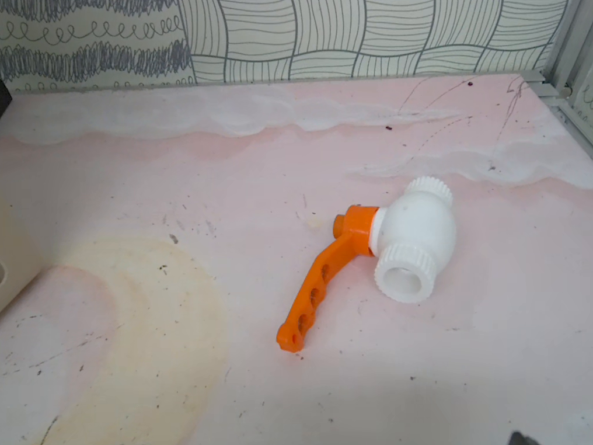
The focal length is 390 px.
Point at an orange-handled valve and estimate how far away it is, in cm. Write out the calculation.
Position in the image: (353, 224)
Endpoints: (295, 351), (368, 207)
Size in pixels = sqrt((368 - 295)^2 + (351 - 207)^2) = 161 px
Actual size ≈ 8.6 cm
Distance from the camera = focal length * actual size / size in pixels = 390 * 8.6 / 161 = 20.8 cm
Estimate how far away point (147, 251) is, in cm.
24.3
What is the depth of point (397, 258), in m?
0.191
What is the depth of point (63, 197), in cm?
27.5
